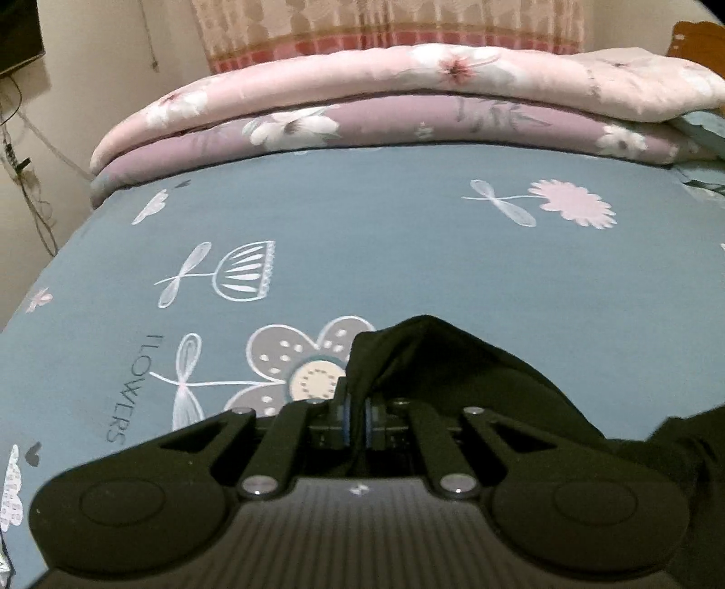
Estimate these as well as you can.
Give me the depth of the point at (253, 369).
Around 293 mm.

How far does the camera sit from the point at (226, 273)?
The depth is 391 mm.

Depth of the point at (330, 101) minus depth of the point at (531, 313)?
I'd say 330 mm.

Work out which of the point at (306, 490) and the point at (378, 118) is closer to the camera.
It's the point at (306, 490).

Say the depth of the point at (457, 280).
Maybe 343 mm.

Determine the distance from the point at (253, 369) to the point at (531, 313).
269 mm or so.

